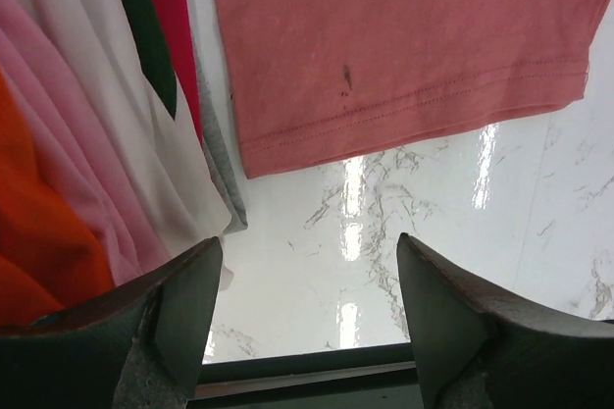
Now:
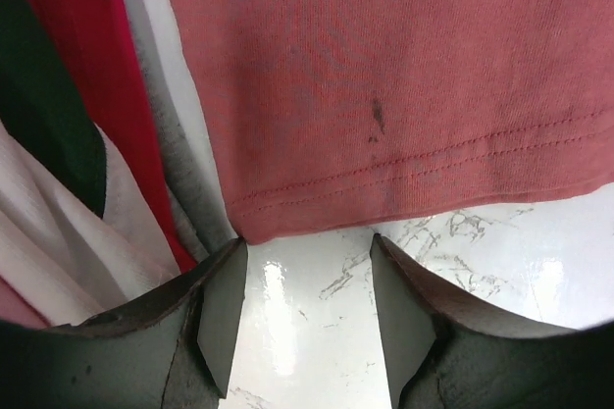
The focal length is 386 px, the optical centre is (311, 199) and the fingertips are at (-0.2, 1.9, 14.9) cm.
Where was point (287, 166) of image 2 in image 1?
[286, 114]
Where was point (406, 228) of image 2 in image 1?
[367, 163]
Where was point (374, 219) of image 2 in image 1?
[344, 154]
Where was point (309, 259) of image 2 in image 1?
[298, 191]
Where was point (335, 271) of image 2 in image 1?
[317, 202]
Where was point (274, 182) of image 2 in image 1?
[275, 127]
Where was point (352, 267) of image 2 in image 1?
[329, 198]
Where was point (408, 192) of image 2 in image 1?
[368, 133]
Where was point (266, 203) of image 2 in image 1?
[269, 143]
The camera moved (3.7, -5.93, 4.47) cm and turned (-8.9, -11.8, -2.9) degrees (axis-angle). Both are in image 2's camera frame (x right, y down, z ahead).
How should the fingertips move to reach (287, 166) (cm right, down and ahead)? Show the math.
Same point in image 1: (286, 114)
Lens distortion: small
With the camera's turn undone = (286, 114) rotated by (8.9, 11.8, 2.9) degrees = (373, 48)
Disparity in y = 48 - 166 = -118 px
Pixels from centre = 48 - 199 = -151 px
Depth = (focal length * move down - pixels from centre * move ahead) / disparity = (386 * (-5.93) - (-151) * 4.47) / (-118) = (-2288.98 - (-674.97)) / (-118) = -1614.01 / (-118) = 13.7 cm
Right of the camera = (x - centre x) * depth / focal length = (287 - 311) * 13.7 / 386 = -0.9 cm
Down from the camera = (y - centre y) * depth / focal length = (166 - 199) * 13.7 / 386 = -1.2 cm
Offset = (right, down, depth) - fingertips = (-0.9, -1.2, 13.7) - (-0.2, 1.9, 14.9) = (-0.7, -3.1, -1.2) cm
Between the fingers? no
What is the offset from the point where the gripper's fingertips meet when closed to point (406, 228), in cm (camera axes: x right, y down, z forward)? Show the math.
Same point in image 1: (367, 163)
Lens distortion: small
With the camera's turn undone = (367, 163) rotated by (8.9, 11.8, 2.9) degrees = (458, 102)
Disparity in y = 102 - 228 = -126 px
Pixels from centre = 102 - 199 = -97 px
Depth = (focal length * move down - pixels from centre * move ahead) / disparity = (386 * (-5.93) - (-97) * 4.47) / (-126) = (-2288.98 - (-433.59)) / (-126) = -1855.39 / (-126) = 14.7 cm
Right of the camera = (x - centre x) * depth / focal length = (406 - 311) * 14.7 / 386 = 3.6 cm
Down from the camera = (y - centre y) * depth / focal length = (228 - 199) * 14.7 / 386 = 1.1 cm
Offset = (right, down, depth) - fingertips = (3.6, 1.1, 14.7) - (-0.2, 1.9, 14.9) = (3.8, -0.8, -0.2) cm
Between the fingers? maybe
